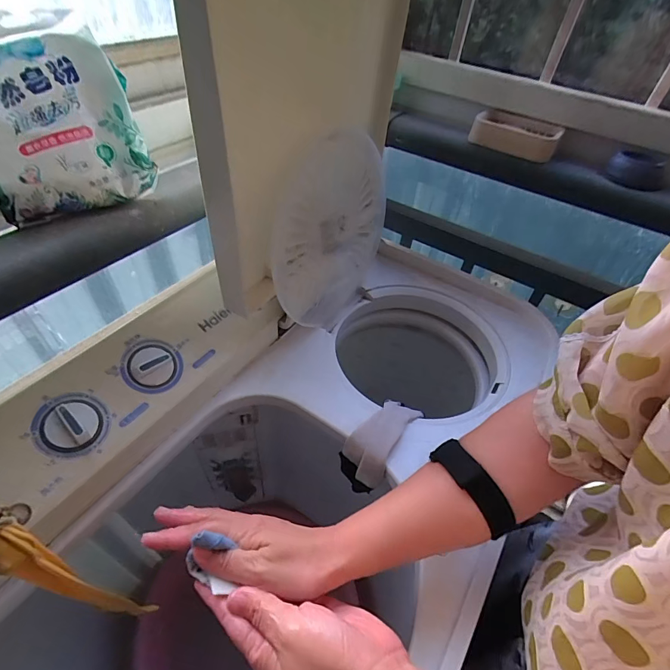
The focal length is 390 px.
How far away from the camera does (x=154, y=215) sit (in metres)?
0.398

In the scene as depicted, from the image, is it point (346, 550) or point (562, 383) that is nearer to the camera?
point (562, 383)

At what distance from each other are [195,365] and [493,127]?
1.729 ft

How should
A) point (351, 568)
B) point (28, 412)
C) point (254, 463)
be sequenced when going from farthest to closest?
point (254, 463) → point (28, 412) → point (351, 568)

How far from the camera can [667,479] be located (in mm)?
211

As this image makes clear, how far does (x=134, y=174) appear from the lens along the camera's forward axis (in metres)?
0.369

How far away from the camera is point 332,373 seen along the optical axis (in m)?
0.527

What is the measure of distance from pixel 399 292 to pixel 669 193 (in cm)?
37.8

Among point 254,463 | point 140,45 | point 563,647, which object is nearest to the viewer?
point 563,647

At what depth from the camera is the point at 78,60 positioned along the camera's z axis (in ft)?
1.124

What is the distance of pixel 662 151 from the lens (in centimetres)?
52.1

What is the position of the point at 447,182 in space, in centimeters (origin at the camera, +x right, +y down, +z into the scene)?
(23.9, -32.4, 82.7)

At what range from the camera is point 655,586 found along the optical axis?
186mm

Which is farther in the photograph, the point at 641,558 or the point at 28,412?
the point at 28,412

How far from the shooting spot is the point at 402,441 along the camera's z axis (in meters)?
0.447

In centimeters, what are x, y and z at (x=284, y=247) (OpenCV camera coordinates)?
(-6.1, -10.6, 47.0)

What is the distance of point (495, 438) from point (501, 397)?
22.2 centimetres

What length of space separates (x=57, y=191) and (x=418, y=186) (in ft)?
2.478

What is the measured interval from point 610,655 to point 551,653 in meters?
0.041

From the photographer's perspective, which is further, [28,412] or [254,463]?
[254,463]

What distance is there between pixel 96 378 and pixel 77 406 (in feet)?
0.101

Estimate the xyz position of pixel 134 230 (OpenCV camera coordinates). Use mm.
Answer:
(-198, -103, 383)

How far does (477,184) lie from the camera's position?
75.3 centimetres
